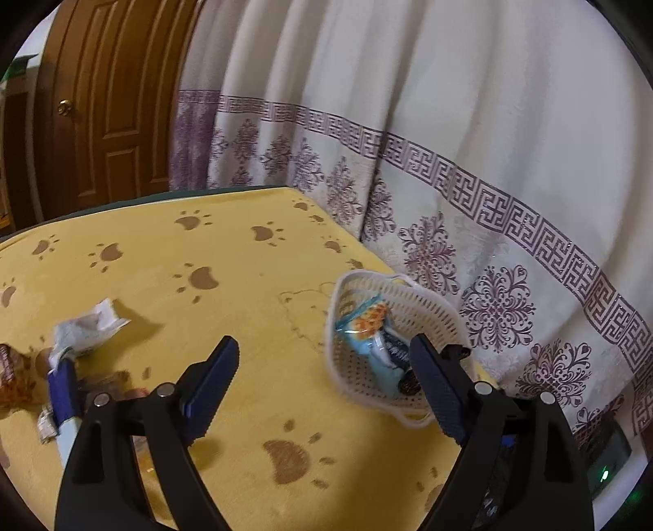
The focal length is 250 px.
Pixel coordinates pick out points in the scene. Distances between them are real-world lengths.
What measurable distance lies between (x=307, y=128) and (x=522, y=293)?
53.5 cm

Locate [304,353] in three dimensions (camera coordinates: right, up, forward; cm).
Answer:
(-2.2, -9.4, 26.9)

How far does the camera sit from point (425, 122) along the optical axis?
311 mm

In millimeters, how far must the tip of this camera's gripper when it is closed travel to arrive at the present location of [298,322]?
176

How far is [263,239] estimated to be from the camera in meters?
0.406

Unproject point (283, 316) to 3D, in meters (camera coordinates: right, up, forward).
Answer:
(-0.051, -0.058, 0.302)

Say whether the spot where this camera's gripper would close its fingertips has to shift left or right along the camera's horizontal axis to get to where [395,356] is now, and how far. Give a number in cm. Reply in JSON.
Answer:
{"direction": "right", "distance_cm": 7.4}

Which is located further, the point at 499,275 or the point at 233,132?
the point at 233,132

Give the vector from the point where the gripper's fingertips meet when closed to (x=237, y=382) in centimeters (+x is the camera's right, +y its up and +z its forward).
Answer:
(-8.5, -7.7, 8.9)

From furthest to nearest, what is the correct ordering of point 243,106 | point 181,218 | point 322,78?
point 243,106, point 322,78, point 181,218

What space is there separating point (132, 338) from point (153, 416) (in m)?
0.222

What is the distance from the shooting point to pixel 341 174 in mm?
455

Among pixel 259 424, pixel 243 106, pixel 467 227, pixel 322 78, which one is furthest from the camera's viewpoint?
pixel 243 106

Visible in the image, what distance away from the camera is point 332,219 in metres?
0.529

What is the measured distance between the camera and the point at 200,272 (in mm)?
312

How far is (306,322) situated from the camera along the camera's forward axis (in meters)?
0.304

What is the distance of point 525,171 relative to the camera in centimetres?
20.8

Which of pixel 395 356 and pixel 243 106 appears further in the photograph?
pixel 243 106

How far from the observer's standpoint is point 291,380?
24.0 cm

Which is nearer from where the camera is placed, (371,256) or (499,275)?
(499,275)

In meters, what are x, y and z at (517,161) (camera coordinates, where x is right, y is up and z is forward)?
(0.222, 0.123, 0.205)

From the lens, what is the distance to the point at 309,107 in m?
0.501

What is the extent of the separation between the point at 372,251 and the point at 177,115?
867 mm

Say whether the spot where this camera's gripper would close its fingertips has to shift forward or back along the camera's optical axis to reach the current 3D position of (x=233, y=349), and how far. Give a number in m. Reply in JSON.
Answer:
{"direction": "back", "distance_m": 0.027}

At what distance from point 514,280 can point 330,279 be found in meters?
0.269

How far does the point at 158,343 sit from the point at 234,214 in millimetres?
286

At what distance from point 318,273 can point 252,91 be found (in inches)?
22.27
